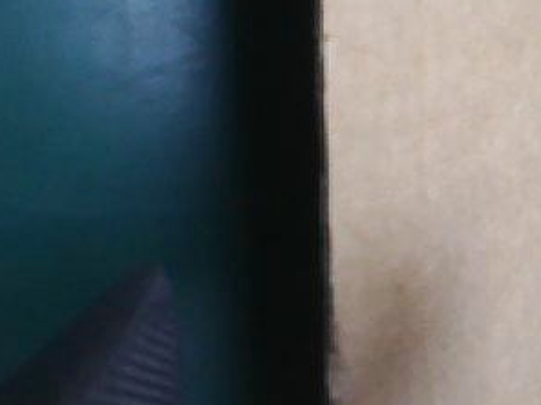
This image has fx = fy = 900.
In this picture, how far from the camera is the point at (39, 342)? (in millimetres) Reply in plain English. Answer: The camera is separated from the point at (39, 342) by 160 millimetres.
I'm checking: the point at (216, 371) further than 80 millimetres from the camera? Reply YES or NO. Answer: YES
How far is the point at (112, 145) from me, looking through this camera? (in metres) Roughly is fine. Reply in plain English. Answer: In camera coordinates, the point at (112, 145) has a depth of 0.16 metres.
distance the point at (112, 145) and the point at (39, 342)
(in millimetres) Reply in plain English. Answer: The direct distance between the point at (112, 145) and the point at (39, 342) works out to 35 millimetres.
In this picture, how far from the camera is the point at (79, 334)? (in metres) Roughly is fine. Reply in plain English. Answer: The point at (79, 334) appears at a camera distance of 0.10 metres.
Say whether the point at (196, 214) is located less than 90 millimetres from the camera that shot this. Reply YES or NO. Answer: NO
